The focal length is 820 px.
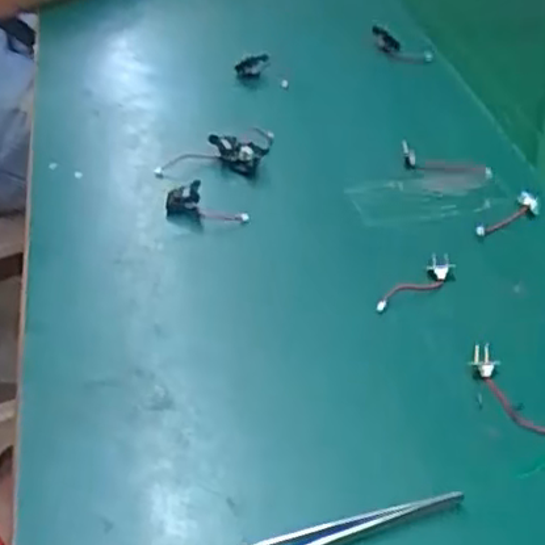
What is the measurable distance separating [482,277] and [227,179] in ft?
0.627

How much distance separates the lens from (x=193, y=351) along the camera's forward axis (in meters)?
0.437

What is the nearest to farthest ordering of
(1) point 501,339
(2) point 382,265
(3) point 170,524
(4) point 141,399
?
(3) point 170,524
(4) point 141,399
(1) point 501,339
(2) point 382,265

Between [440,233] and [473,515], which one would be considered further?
[440,233]

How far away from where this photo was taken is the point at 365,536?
33.9 cm

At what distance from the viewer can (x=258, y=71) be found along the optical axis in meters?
0.730

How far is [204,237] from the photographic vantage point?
0.532 metres

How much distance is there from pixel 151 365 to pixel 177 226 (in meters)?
0.138

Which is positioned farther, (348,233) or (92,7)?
(92,7)

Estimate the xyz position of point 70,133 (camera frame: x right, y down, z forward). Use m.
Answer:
(-0.158, -0.106, 0.654)

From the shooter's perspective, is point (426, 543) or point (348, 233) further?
point (348, 233)

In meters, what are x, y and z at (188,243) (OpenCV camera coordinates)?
(-0.054, -0.017, 0.528)

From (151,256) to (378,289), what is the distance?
0.143m

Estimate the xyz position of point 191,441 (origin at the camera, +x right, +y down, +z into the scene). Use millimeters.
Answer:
(-38, 80, 379)

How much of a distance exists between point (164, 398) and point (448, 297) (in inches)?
7.07

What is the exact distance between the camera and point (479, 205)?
573mm

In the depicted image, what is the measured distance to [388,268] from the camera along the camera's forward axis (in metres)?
0.499

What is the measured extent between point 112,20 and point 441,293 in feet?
1.868

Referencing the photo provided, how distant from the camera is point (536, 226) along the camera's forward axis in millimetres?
556

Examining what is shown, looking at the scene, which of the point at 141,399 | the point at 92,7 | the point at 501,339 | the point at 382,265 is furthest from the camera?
the point at 92,7

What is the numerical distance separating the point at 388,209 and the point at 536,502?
0.240 meters

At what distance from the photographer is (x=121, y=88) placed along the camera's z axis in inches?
28.63

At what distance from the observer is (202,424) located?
1.279ft
